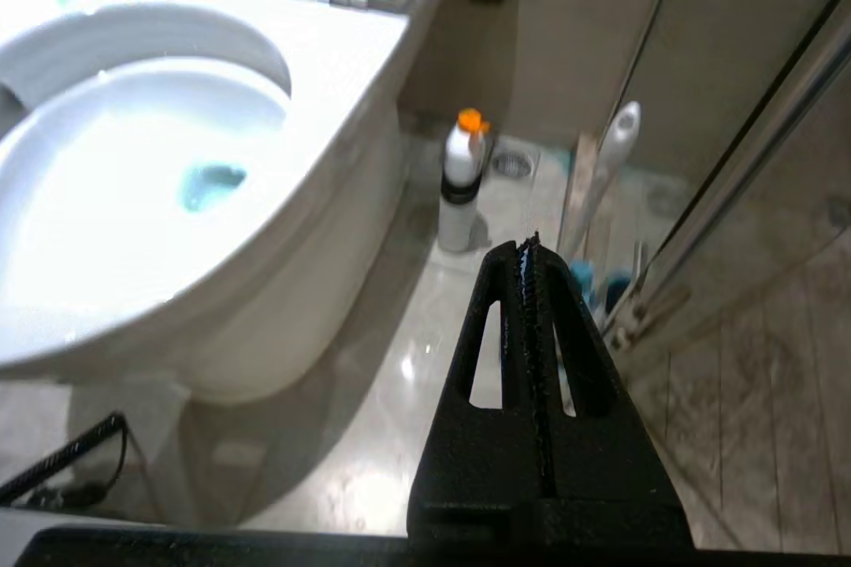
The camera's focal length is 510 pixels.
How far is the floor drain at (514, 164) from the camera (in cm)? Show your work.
True size ≈ 7.9 cm
Edges: (493, 161), (531, 168)
Size in the image = sqrt((531 - 493)^2 + (168 - 161)^2) = 39 px
Depth = focal length * true size / size in the image = 510 * 7.9 / 39 = 103.3 cm
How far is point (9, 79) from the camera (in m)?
0.488
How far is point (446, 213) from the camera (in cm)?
81.1
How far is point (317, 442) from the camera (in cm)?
70.8
